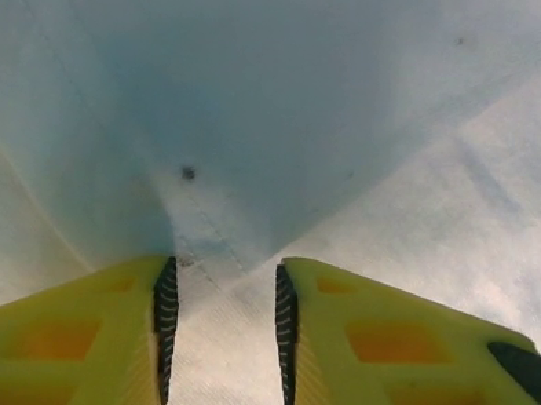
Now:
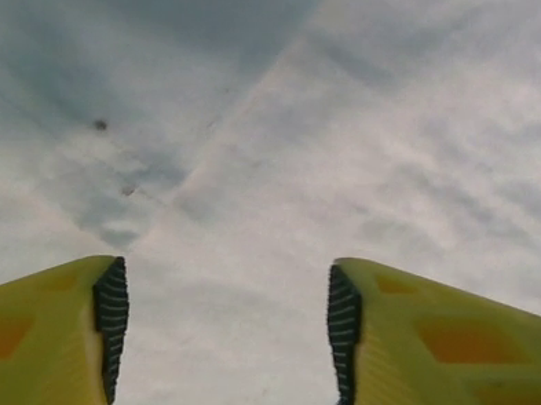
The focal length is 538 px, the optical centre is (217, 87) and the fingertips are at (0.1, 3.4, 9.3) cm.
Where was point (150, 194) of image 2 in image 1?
[210, 274]
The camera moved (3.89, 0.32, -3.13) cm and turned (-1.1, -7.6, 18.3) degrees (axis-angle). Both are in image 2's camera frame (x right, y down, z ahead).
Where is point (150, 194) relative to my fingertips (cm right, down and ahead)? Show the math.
Same point in image 1: (210, 274)
Lens distortion: small
With the camera's turn undone = (210, 274) rotated by (1.1, 7.6, -18.3) degrees = (338, 247)
Parallax in x = 338 - 150 = 188 px
Pixels from centre = 338 - 217 = 121 px
Depth = (focal length · move right - pixels from centre · move ahead) / parallax = (538 · 3.89 - 121 · (-3.13)) / 188 = (2092.82 - (-378.73)) / 188 = 2471.55 / 188 = 13.1 cm
Right of the camera = (x - centre x) · depth / focal length = (150 - 217) · 13.1 / 538 = -1.6 cm
Down from the camera = (y - centre y) · depth / focal length = (194 - 87) · 13.1 / 538 = 2.6 cm
Offset = (right, down, depth) - fingertips = (-1.6, 2.6, 13.1) - (0.1, 3.4, 9.3) = (-1.7, -0.8, 3.8) cm
Would the fingertips close on that exact spot? no
